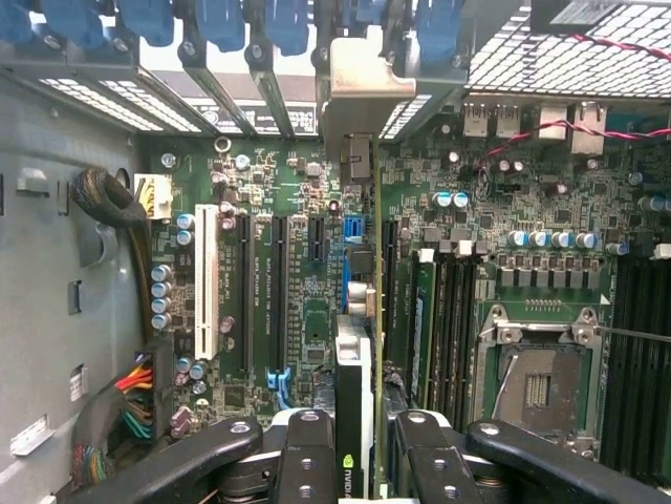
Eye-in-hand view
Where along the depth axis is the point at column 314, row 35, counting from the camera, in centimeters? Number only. 12.3
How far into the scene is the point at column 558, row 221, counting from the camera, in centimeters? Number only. 24.1
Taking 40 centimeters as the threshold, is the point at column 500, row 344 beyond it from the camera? Nope.
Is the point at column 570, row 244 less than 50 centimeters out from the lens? Yep.
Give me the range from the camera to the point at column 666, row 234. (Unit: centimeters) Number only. 24.3
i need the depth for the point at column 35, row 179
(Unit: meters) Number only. 0.151
